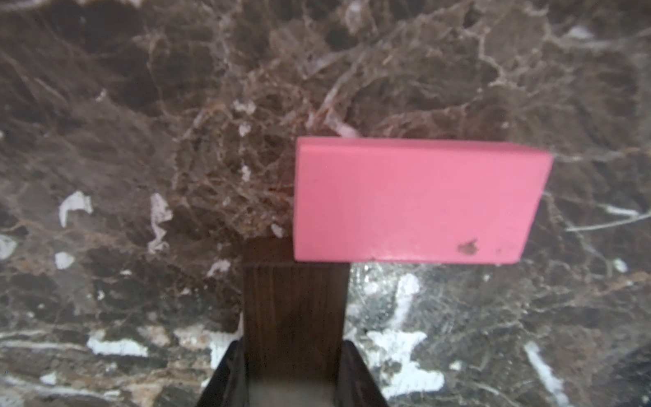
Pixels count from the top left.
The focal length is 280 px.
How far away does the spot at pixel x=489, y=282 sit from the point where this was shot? Approximately 87 millimeters.
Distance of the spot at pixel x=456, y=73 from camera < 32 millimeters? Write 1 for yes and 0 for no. 0
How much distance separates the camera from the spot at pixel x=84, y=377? Approximately 85 millimeters.
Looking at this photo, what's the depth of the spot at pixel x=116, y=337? Approximately 80 millimeters.
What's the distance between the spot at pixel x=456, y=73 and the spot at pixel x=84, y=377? Approximately 139 millimeters.
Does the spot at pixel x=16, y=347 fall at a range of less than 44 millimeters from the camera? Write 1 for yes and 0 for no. 0
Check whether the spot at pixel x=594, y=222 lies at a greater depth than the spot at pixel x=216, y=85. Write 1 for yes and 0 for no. 1
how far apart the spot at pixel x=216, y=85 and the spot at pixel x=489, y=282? Approximately 90 millimeters.
